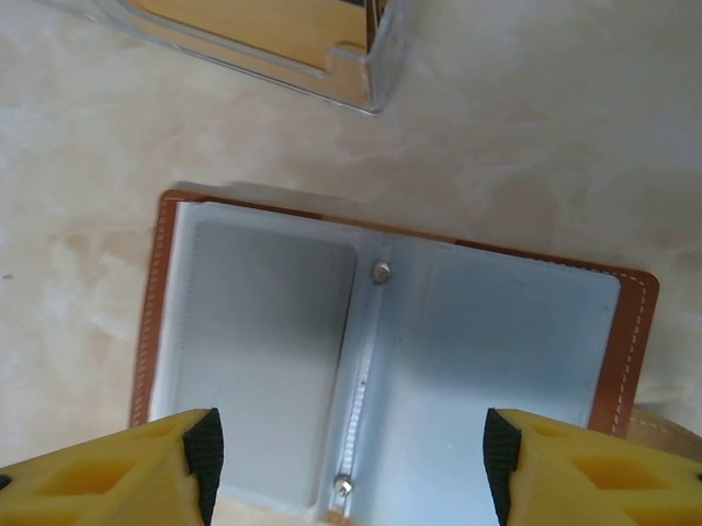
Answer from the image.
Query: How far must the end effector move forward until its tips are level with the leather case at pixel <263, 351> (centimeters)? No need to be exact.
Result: approx. 5 cm
